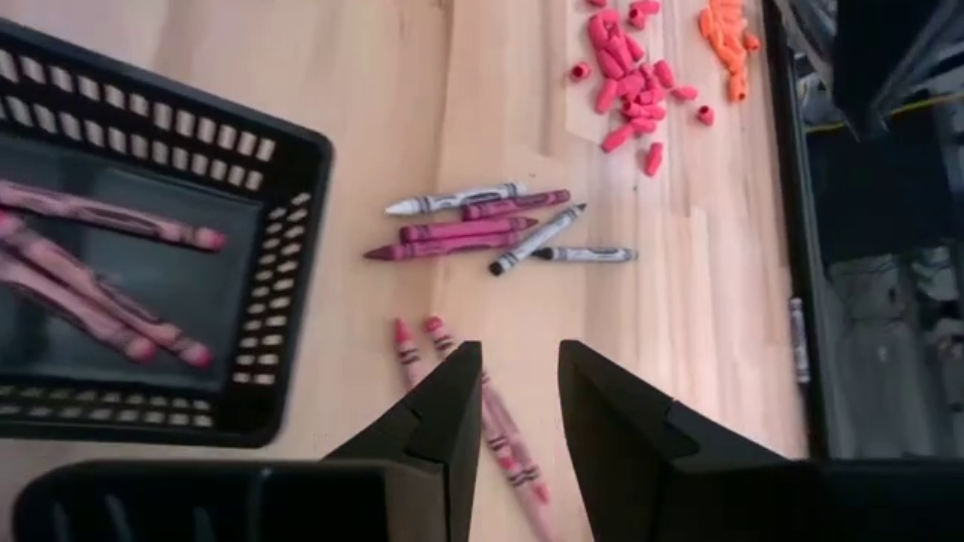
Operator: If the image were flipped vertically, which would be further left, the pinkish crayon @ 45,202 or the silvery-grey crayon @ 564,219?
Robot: the pinkish crayon
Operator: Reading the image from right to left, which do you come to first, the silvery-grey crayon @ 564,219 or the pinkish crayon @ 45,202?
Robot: the silvery-grey crayon
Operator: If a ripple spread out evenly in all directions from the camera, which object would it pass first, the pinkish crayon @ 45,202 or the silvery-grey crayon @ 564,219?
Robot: the pinkish crayon
